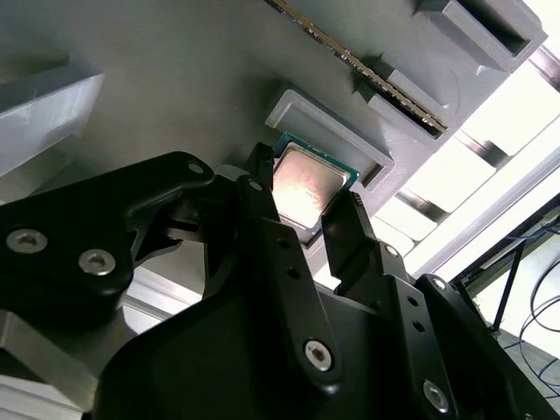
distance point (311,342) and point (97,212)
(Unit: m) 0.055 m.
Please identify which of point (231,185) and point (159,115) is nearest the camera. Point (231,185).
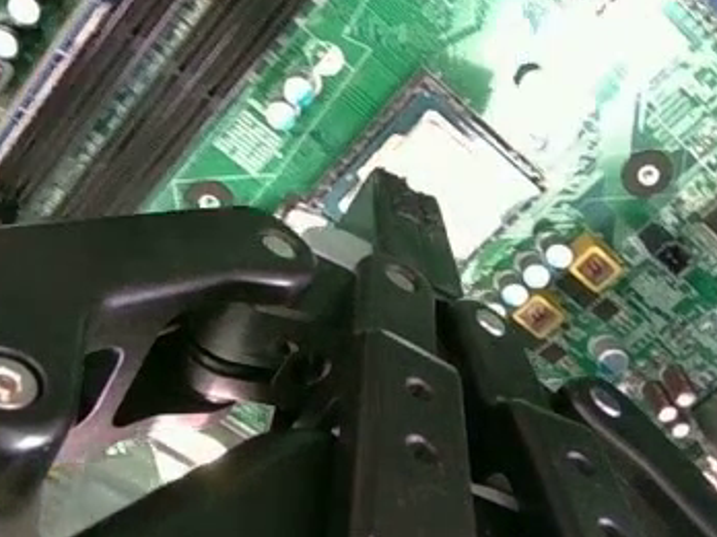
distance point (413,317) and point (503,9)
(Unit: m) 0.097 m.
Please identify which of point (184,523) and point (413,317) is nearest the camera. Point (184,523).
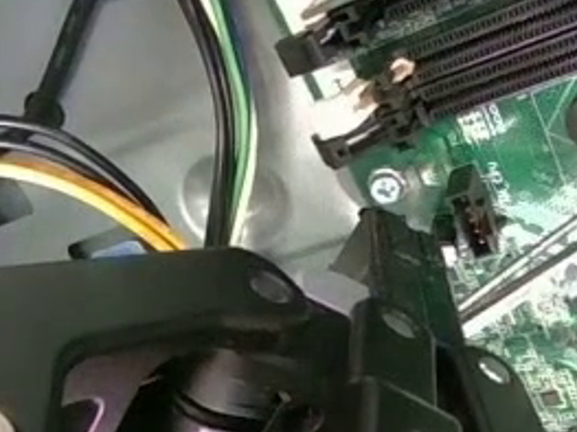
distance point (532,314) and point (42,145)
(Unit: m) 0.110 m.
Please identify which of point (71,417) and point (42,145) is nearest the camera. Point (71,417).
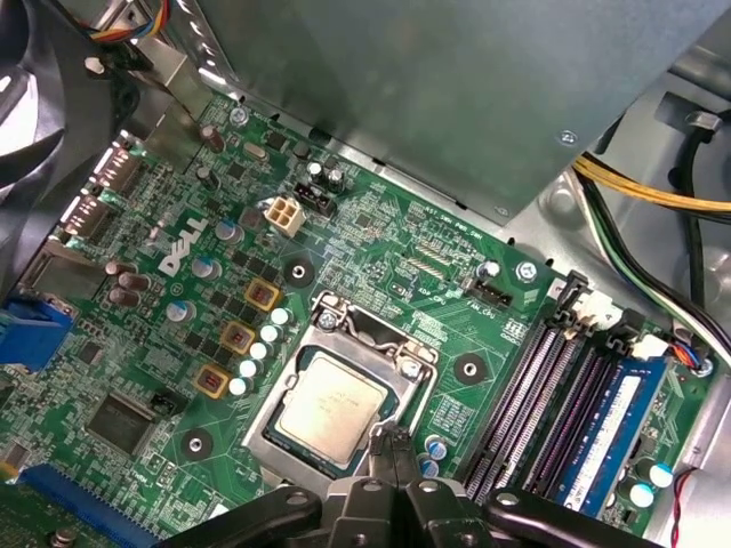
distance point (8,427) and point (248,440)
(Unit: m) 0.096 m.
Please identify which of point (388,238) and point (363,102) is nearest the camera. Point (363,102).
